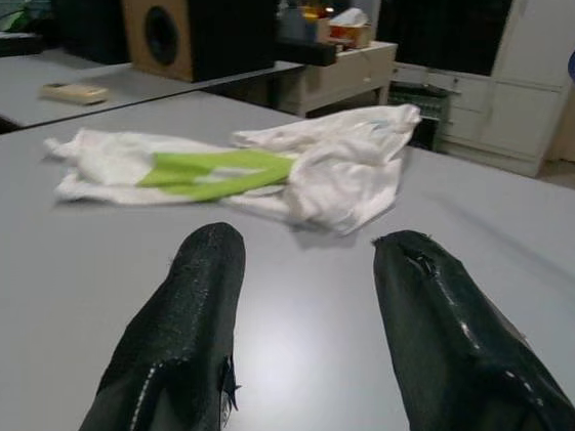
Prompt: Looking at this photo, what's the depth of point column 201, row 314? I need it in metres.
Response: 0.066 m

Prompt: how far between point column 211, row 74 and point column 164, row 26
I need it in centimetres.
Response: 12.7 cm

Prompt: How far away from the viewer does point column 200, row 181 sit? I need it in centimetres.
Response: 44.3 cm

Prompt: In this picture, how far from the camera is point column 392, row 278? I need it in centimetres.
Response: 9.0 cm

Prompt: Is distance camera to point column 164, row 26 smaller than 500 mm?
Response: no

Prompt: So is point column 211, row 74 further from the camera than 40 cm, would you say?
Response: yes

